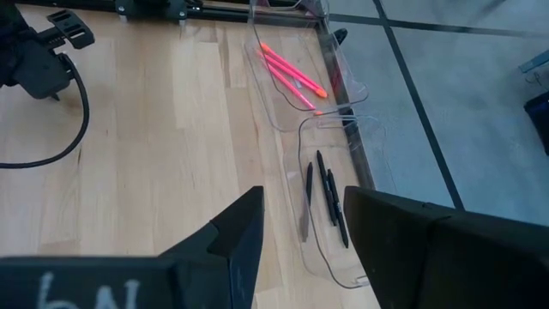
Horizontally, the black pen located at (330, 175) is offset from the gripper to the right.
The forward offset of the black pen located at (330, 175) from the gripper's fingertips along the gripper's axis is 39.4 centimeters.
